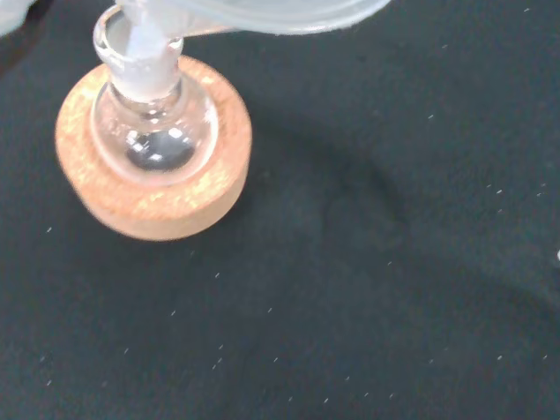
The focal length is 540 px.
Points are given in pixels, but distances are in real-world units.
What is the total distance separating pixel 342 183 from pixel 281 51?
0.08 meters

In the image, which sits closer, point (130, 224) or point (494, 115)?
point (130, 224)

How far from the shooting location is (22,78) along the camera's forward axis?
252mm

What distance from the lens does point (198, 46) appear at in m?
0.27

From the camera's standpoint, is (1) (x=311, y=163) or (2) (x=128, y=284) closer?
(2) (x=128, y=284)

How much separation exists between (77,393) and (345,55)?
202 mm

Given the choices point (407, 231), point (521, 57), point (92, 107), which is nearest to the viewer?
point (92, 107)

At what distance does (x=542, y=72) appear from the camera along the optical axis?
297 mm

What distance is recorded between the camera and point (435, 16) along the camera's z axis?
0.30 meters

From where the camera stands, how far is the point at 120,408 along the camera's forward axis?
0.21 metres

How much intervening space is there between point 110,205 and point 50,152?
0.05m

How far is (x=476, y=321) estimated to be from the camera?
242 mm

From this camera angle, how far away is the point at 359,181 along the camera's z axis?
258mm

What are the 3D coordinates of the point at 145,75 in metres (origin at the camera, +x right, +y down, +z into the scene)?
(-0.044, -0.045, 0.179)

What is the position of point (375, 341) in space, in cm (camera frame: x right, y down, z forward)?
(4.1, 5.7, 23.3)

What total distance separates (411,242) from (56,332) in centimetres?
15.8

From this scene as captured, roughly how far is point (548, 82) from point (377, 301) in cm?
16.1

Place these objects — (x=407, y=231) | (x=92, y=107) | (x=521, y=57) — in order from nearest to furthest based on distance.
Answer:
(x=92, y=107) < (x=407, y=231) < (x=521, y=57)

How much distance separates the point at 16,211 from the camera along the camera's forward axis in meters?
0.23

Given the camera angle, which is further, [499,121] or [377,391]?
[499,121]

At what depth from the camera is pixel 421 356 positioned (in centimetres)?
23.4

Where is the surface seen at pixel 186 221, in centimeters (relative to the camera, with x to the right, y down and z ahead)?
(-3.8, 0.5, 22.1)

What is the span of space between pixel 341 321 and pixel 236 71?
132mm
